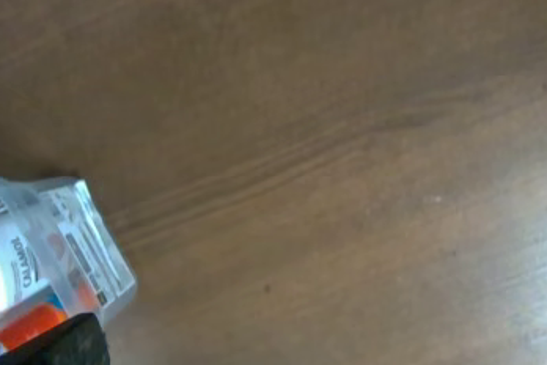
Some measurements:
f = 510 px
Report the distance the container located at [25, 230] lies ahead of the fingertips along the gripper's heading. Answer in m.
0.202 m.
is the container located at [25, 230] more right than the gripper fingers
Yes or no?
no
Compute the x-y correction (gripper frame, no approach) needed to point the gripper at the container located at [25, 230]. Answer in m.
Left by 0.210 m; down by 0.108 m.
